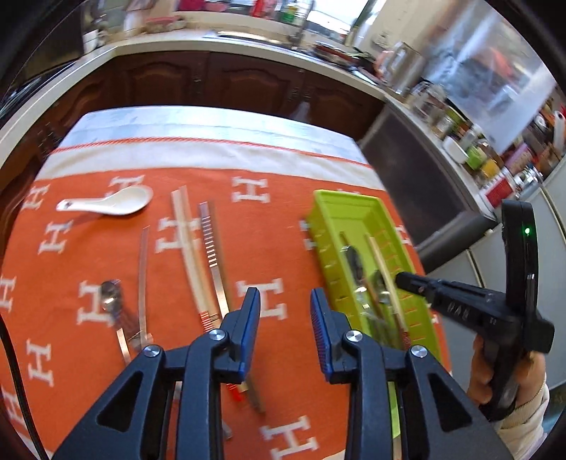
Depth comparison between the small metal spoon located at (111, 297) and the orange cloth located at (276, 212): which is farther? the orange cloth
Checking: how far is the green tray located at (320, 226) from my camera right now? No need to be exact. 258 millimeters
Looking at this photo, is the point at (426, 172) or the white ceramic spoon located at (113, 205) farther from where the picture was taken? the point at (426, 172)
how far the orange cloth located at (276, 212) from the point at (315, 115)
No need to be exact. 721 millimeters
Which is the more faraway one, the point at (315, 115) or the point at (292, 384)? the point at (315, 115)
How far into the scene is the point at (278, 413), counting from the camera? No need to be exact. 157 millimeters
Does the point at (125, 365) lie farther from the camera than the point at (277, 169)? no
